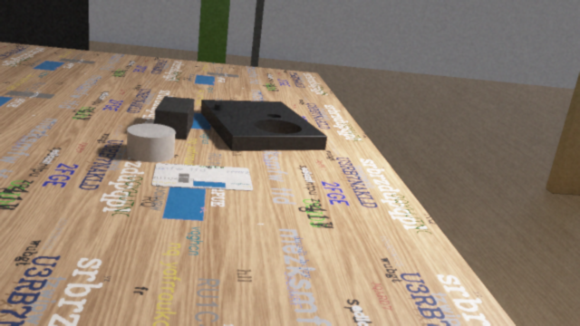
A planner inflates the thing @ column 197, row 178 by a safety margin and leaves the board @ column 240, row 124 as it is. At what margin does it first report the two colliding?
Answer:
49 mm
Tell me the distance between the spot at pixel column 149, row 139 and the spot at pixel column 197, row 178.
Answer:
62 mm
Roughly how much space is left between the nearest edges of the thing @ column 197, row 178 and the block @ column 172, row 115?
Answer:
76 mm
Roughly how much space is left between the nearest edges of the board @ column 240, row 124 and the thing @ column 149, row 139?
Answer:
61 mm
